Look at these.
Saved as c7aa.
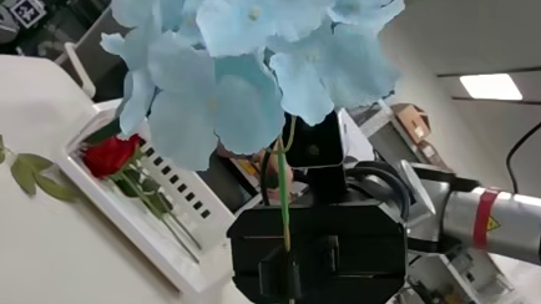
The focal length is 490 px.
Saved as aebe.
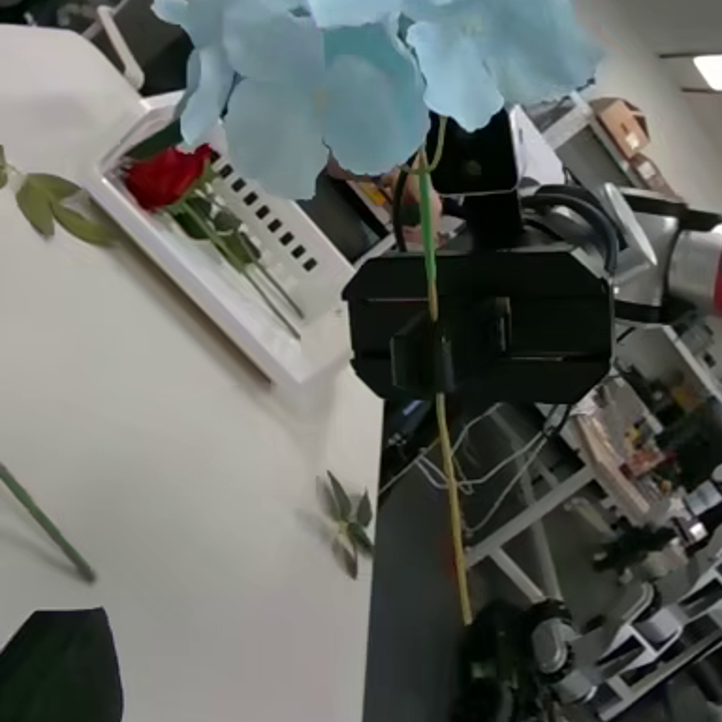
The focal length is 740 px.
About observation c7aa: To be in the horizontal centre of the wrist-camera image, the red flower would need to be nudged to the right.
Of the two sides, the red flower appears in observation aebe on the left.
